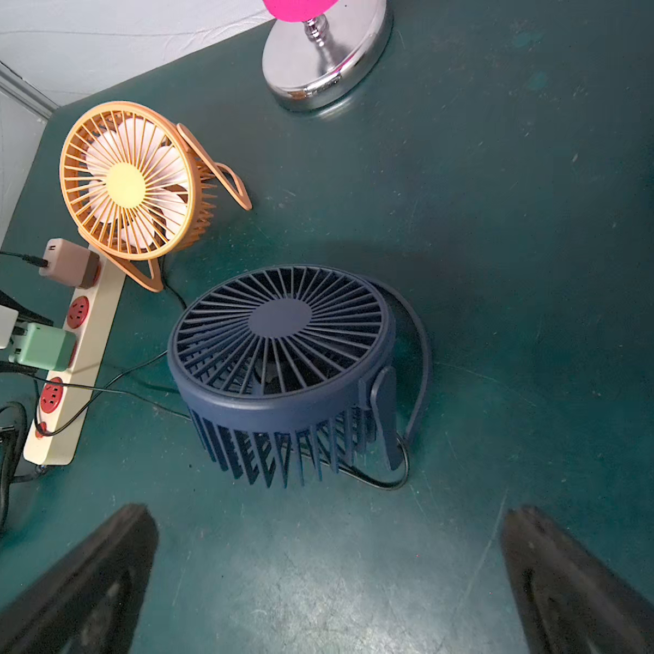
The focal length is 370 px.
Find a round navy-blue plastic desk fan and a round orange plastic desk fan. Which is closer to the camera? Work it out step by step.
Round navy-blue plastic desk fan: at (282, 344), depth ≈ 19.9 cm
Round orange plastic desk fan: at (140, 173), depth ≈ 34.6 cm
Compare the depths: 19.9 < 34.6
Answer: round navy-blue plastic desk fan
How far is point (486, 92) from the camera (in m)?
0.31
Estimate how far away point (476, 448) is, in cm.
23.6
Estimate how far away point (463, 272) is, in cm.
27.2
